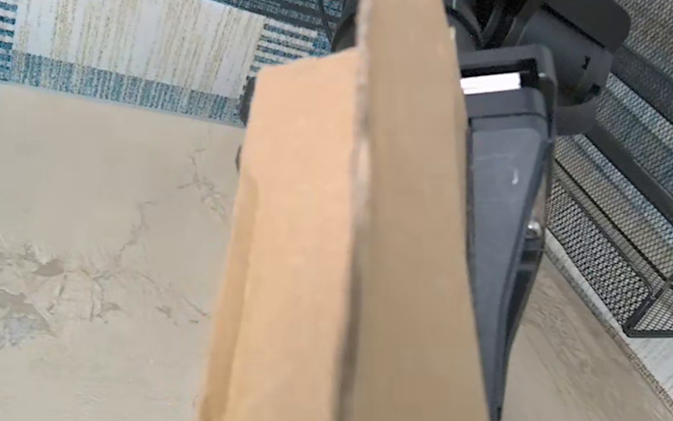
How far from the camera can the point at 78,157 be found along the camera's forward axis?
488 mm

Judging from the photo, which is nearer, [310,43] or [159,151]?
[159,151]

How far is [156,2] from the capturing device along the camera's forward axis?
1.963 ft

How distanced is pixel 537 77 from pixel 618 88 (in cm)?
58.3

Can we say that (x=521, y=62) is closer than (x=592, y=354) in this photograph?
Yes

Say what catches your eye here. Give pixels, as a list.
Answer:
- paper box (324, 262)

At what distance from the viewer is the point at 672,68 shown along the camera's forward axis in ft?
2.003

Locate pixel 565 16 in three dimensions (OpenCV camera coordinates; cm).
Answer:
(9.9, -8.0, 23.6)

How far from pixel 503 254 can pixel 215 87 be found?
0.593 m

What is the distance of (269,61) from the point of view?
68.2 cm

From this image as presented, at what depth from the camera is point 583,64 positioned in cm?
24.7

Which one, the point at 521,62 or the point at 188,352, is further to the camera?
the point at 188,352

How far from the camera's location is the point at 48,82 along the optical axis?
0.615 metres

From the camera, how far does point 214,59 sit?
659mm

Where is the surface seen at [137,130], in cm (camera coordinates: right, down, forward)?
(-19.9, -7.7, 55.2)

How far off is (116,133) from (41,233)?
0.152 m

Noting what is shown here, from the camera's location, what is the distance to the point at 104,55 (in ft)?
2.022

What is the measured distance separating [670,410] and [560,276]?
6.52 inches
